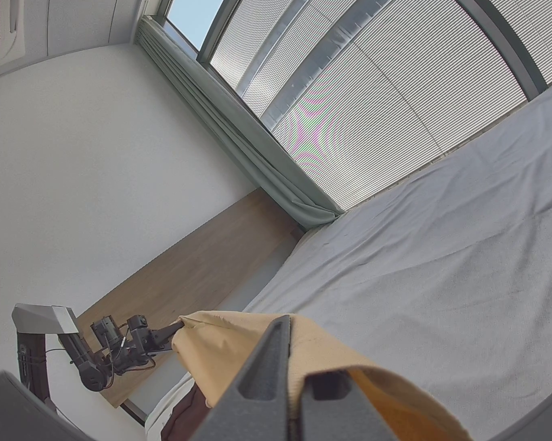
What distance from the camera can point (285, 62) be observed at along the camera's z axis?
1076 millimetres

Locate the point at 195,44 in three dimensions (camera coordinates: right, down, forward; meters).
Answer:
(-0.733, -1.515, 1.409)

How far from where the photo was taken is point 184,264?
1.027m

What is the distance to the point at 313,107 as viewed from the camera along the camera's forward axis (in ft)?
3.697

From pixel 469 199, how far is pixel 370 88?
799 mm

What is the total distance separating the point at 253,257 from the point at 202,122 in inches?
44.86

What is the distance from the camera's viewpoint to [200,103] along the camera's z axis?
1.362 meters

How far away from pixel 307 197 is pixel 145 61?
6.426 ft

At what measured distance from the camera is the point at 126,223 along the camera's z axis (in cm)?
97.0

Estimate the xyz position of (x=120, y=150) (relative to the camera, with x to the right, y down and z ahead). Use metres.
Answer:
(-0.973, -0.417, 1.096)

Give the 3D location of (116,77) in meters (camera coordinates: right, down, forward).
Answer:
(-1.338, -1.142, 1.254)

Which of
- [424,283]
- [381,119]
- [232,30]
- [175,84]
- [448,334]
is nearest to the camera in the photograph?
[448,334]

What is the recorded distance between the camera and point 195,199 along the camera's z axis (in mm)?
1250

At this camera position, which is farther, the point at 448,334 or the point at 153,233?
the point at 153,233

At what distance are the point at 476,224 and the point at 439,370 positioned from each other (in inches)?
13.02

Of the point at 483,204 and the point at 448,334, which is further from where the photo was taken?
the point at 483,204

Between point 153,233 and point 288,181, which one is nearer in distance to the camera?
point 153,233

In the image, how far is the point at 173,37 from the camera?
1.345 meters

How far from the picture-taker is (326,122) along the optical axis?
3.720ft

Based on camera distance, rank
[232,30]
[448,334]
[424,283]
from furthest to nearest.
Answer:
1. [232,30]
2. [424,283]
3. [448,334]

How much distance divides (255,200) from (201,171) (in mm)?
419

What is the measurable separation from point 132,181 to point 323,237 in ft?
3.739

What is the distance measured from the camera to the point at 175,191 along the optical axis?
119.8 cm
